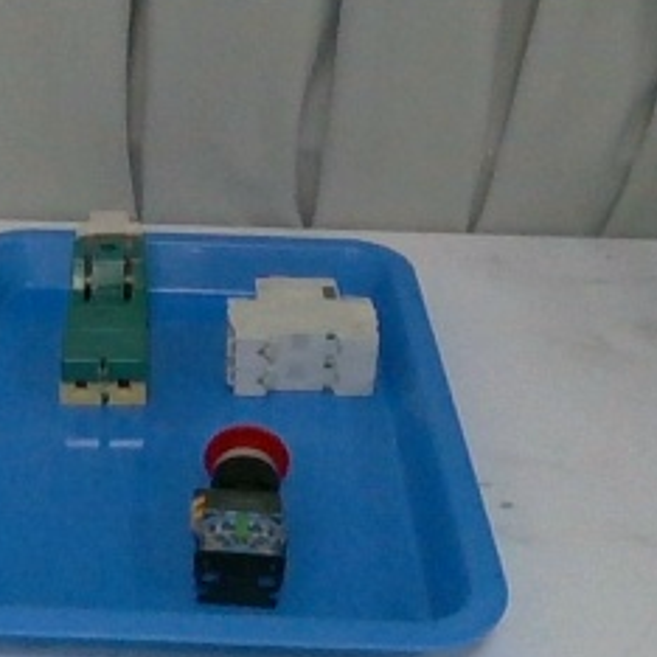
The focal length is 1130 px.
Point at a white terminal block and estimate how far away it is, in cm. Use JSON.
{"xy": [301, 338], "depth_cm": 57.9}
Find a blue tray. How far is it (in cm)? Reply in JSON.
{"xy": [15, 512], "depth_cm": 50.8}
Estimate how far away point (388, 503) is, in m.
0.52
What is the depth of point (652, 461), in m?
0.55
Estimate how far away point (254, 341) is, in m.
0.58
